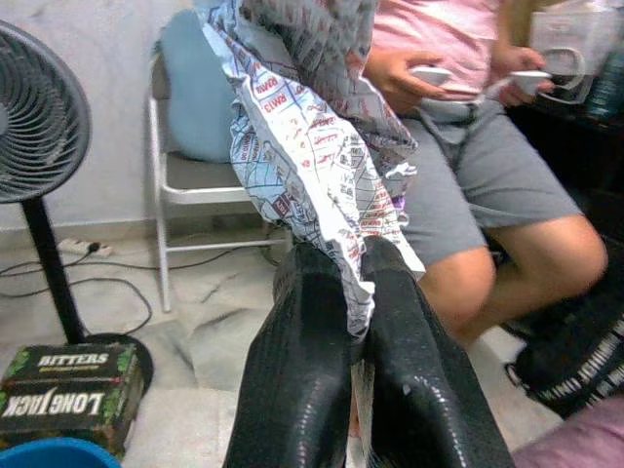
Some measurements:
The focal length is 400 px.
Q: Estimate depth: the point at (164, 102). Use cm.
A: 120.1 cm
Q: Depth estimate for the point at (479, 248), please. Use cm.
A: 55.7 cm
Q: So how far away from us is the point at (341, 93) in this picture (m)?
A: 0.107 m
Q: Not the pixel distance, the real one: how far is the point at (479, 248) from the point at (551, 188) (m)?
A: 0.223 m
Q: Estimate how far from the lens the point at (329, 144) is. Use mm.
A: 85 mm
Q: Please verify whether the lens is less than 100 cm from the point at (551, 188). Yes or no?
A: Yes
